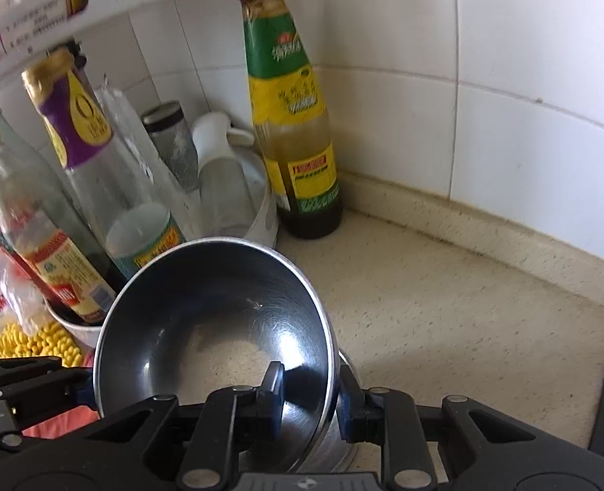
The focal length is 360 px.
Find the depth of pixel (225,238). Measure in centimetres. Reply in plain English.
The camera sees pixel (225,238) at a depth of 14.8 cm.
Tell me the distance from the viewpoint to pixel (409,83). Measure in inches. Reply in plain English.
From the viewpoint of this photo, pixel (409,83) is 11.1 in away.
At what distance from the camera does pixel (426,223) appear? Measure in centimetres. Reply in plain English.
Pixel (426,223) has a depth from the camera of 35.8 cm.
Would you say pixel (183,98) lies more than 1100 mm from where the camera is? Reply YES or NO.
NO
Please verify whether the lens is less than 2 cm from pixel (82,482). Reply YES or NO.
NO
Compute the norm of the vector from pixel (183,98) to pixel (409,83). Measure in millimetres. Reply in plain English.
Measured point to point, pixel (183,98) and pixel (409,83) are 339 mm apart.
